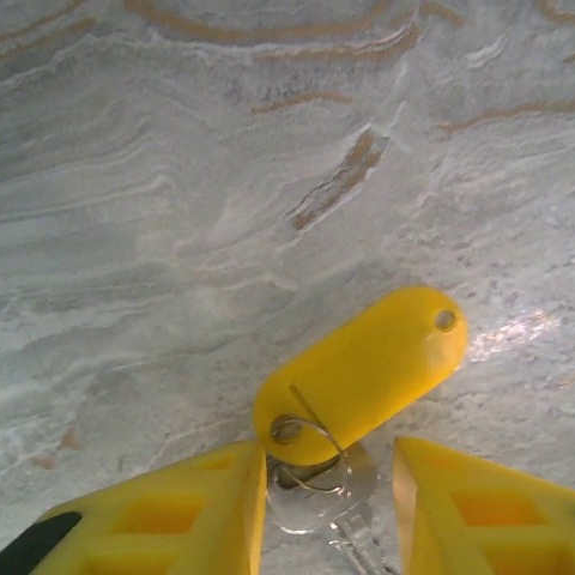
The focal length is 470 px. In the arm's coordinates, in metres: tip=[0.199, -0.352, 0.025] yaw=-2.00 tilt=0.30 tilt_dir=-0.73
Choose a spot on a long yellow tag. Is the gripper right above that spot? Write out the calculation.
Long yellow tag: pixel (362, 373)
Going straight down, the gripper lands at: (325, 461)
Error right in the picture ~ 0.008 m
Error up in the picture ~ 0.019 m
Picture right, in the arm's axes = (cos(yaw), sin(yaw)) = (cos(-2.00), sin(-2.00)) = (-0.416, -0.909)
Picture up, in the arm's axes = (-sin(yaw), cos(yaw)) = (0.909, -0.416)
Move = error right * picture right + error up * picture up = 0.008 * (-0.416, -0.909) + 0.019 * (0.909, -0.416) = (0.014, -0.015) m
Goal = tip + move = (0.199, -0.352) + (0.014, -0.015) = (0.213, -0.367) m
Distance to move = sqrt(0.014**2 + (-0.015)**2) = 0.021 m
Lined up (within 0.02 m)? 0.021 >= 0.02, so no
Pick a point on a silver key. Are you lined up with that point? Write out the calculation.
Silver key: pixel (316, 501)
Going straight down, the gripper lands at: (325, 461)
Error right in the picture ~ -0.001 m
Error up in the picture ~ -0.012 m
Picture right, in the arm's axes = (cos(yaw), sin(yaw)) = (cos(-2.00), sin(-2.00)) = (-0.416, -0.909)
Picture up, in the arm's axes = (-sin(yaw), cos(yaw)) = (0.909, -0.416)
Move = error right * picture right + error up * picture up = -0.001 * (-0.416, -0.909) + (-0.012) * (0.909, -0.416) = (-0.010, 0.006) m
Goal = tip + move = (0.199, -0.352) + (-0.010, 0.006) = (0.189, -0.346) m
Distance to move = sqrt((-0.010)**2 + 0.006**2) = 0.012 m
Lined up (within 0.02 m)? 0.012 < 0.02, so yes
